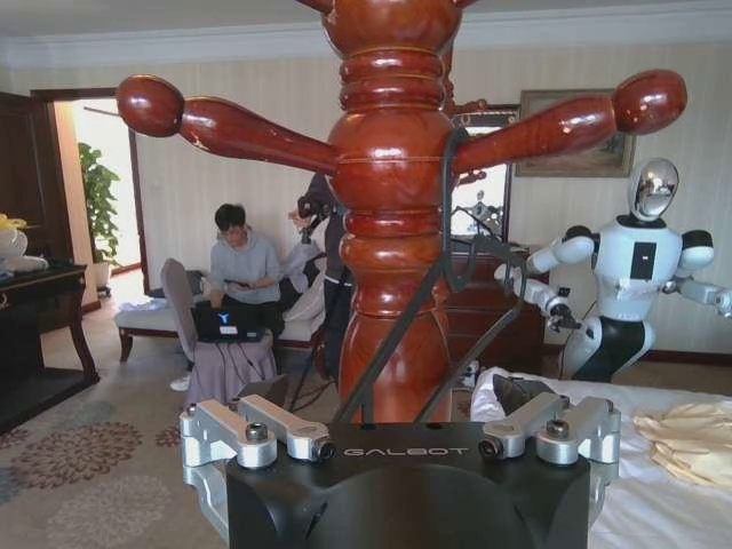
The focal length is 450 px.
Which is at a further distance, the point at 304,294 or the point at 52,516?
the point at 304,294

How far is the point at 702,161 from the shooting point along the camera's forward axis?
3140 millimetres

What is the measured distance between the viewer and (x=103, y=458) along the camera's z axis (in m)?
2.206

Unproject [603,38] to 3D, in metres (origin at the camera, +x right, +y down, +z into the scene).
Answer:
(1.623, -1.675, 3.083)

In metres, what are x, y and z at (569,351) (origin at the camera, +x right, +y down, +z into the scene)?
(0.911, 0.322, 2.036)

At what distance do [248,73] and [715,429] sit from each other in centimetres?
360.8

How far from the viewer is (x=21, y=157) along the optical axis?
3.728 meters

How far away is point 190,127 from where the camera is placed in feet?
0.781

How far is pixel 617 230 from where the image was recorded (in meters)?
1.679

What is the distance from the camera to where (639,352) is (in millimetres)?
1841

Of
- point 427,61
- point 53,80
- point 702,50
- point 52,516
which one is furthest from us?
point 53,80

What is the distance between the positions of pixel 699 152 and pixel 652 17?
0.972 metres

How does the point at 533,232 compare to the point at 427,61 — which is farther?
the point at 533,232

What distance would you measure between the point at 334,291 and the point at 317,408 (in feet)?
2.976

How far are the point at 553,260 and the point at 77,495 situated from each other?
2.271 meters

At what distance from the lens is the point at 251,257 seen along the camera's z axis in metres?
3.199

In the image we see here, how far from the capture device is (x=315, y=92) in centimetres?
347.6
